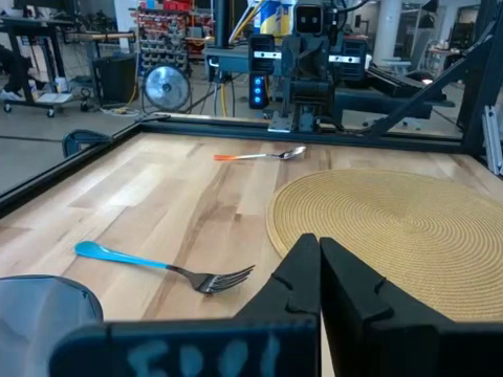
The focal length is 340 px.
Which edge should a side-to-side scan start from, left or right, if the fork at [210, 283] is meant to come ahead of the spoon at [289, 155]?
Answer: left
A gripper starting at the camera moves straight at a fixed speed. Which of the spoon at [289, 155] or the fork at [210, 283] takes less time to reach?
Answer: the fork
After exchanging the positions of the fork at [210, 283] and the spoon at [289, 155], would the camera see the spoon at [289, 155] as the nearer of the two?
Answer: yes
Scanning the photo from the right edge inward, does the blue handle at [91, 250] show up earlier than the spoon at [289, 155]?
Answer: no
Sweeping your gaze from the left side of the picture, which of the blue handle at [91, 250] or the fork at [210, 283] would you notice later?
Answer: the fork
